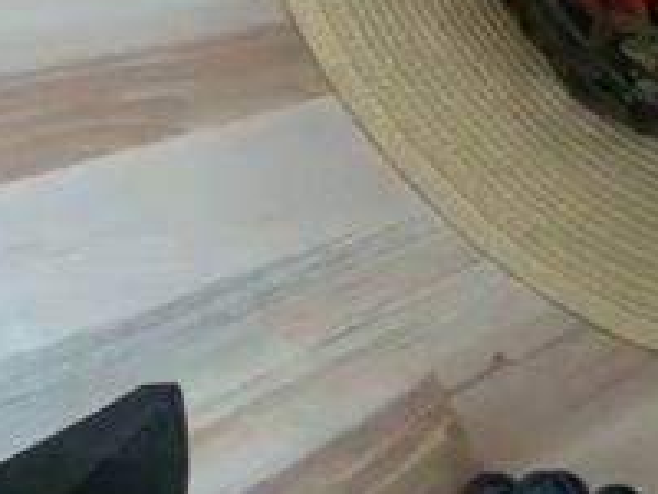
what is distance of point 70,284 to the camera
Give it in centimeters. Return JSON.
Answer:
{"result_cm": 28.5}
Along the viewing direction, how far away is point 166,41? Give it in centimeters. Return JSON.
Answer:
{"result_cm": 32.0}
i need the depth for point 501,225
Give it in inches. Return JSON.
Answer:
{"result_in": 13.6}
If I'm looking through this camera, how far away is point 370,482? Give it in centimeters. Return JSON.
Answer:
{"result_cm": 29.9}
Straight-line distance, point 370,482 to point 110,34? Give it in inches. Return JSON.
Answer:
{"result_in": 5.8}
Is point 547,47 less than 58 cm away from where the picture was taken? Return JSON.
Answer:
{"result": true}
